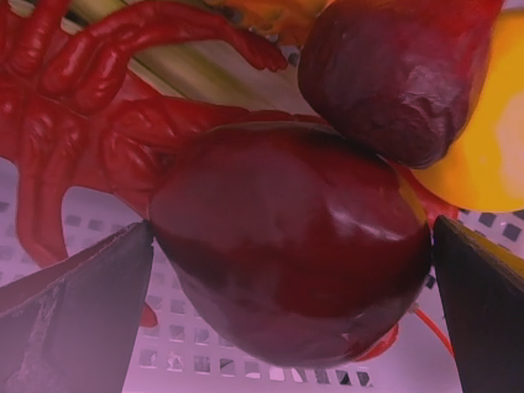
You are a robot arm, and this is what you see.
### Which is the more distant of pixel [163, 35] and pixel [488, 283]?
Between pixel [163, 35] and pixel [488, 283], the one lying at greater depth is pixel [163, 35].

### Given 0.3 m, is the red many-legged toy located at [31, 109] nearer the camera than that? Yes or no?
yes

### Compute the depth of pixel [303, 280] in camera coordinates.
The image puts pixel [303, 280] at a depth of 0.125 m.

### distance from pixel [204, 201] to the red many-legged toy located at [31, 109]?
The distance from pixel [204, 201] to the red many-legged toy located at [31, 109] is 0.081 m.

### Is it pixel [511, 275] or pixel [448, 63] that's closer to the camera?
Checking pixel [511, 275] against pixel [448, 63], the one with less depth is pixel [511, 275].

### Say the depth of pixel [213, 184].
The image puts pixel [213, 184] at a depth of 0.132 m.

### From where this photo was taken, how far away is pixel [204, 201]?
From the lens, pixel [204, 201] is about 0.133 m away.

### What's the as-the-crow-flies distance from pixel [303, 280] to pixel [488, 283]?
Between pixel [303, 280] and pixel [488, 283], the distance is 0.045 m.

